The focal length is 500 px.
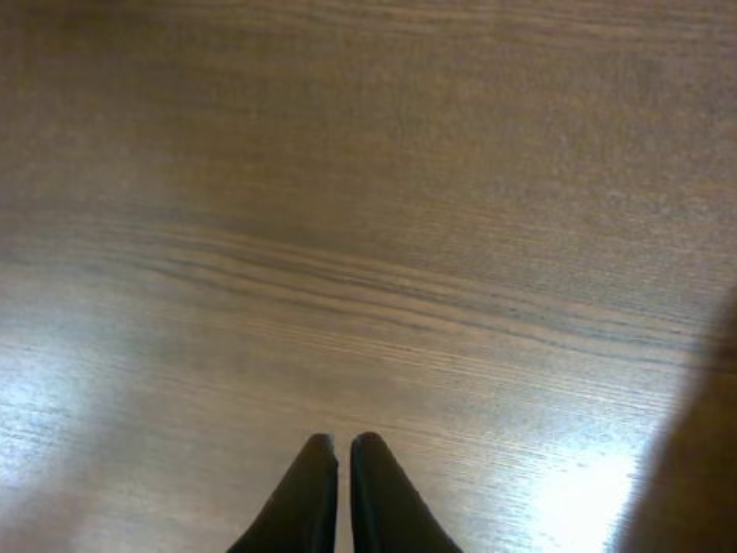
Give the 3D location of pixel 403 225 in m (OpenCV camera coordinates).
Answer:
(0.021, -0.031, 0.307)

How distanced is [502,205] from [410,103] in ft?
0.267

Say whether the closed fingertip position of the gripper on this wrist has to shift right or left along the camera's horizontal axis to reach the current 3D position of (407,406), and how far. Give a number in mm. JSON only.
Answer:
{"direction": "right", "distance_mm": 30}

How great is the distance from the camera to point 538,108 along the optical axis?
290 mm

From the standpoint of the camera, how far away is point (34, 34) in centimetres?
31.6

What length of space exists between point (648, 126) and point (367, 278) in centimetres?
18.1

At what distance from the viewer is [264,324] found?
1.066 ft

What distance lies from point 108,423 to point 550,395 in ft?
0.992

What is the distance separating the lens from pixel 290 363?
1.070 feet

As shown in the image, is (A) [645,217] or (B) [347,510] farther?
(B) [347,510]

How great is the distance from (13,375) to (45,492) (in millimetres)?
93

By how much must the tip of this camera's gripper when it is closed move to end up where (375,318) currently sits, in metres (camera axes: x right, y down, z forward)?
(0.009, -0.008, 0.221)

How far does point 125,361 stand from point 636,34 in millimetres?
377

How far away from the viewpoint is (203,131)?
1.026 ft

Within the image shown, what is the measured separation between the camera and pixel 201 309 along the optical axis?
0.328 m

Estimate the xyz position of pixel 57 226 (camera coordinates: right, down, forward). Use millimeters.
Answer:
(-215, -35, 332)

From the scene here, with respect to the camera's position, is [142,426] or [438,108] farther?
[142,426]

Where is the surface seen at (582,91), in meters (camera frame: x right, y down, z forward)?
(0.121, -0.105, 0.286)

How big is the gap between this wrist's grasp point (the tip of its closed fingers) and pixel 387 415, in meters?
0.236

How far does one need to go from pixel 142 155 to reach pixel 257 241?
3.78 inches

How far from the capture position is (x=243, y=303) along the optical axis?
0.325 meters

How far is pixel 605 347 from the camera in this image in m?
0.303

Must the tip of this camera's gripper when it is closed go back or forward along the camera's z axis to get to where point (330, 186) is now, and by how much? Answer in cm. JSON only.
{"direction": "forward", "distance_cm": 21.4}

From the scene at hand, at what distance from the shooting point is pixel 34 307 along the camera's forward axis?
342 mm
